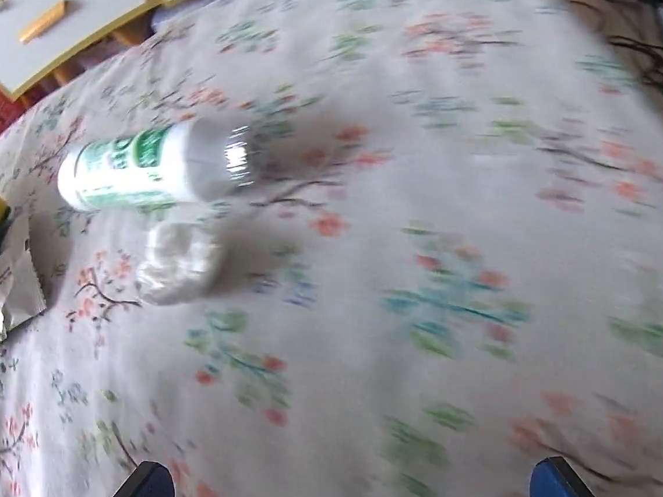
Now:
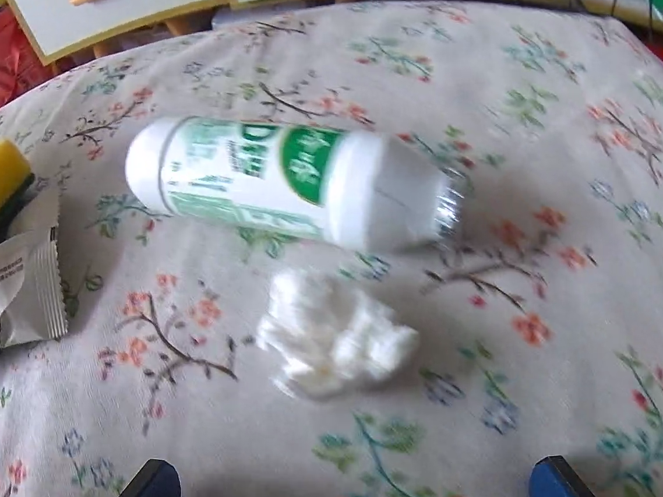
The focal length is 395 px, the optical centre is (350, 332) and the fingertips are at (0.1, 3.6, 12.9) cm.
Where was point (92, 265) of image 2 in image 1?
[57, 258]
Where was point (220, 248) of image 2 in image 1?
[129, 224]
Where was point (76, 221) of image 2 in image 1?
[43, 231]
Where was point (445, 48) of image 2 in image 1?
[290, 15]
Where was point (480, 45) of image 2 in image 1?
[319, 3]
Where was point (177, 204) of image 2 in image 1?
[94, 204]
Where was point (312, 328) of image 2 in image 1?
[165, 261]
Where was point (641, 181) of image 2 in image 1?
[453, 77]
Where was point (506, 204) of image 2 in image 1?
[316, 134]
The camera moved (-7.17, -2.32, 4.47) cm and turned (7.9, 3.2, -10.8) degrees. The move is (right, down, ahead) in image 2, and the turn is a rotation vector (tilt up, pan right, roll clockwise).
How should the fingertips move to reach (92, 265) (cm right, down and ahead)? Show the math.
Match in image 1: (57, 258)
Lens distortion: too large to triangulate
Estimated depth: about 14.8 cm
Right of the camera: about -11.5 cm
Down from the camera: about -3.0 cm
Offset = (right, down, depth) - fingertips = (-11.5, -3.0, 14.8) - (0.1, 3.6, 12.9) = (-11.6, -6.6, 1.9) cm
Between the fingers? no
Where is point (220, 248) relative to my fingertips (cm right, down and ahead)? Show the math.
Match in image 1: (129, 224)
Lens distortion: too large to triangulate
Estimated depth: about 14.4 cm
Right of the camera: about -5.0 cm
Down from the camera: about -3.2 cm
Offset = (right, down, depth) - fingertips = (-5.0, -3.2, 14.4) - (0.1, 3.6, 12.9) = (-5.1, -6.8, 1.5) cm
Between the fingers? no
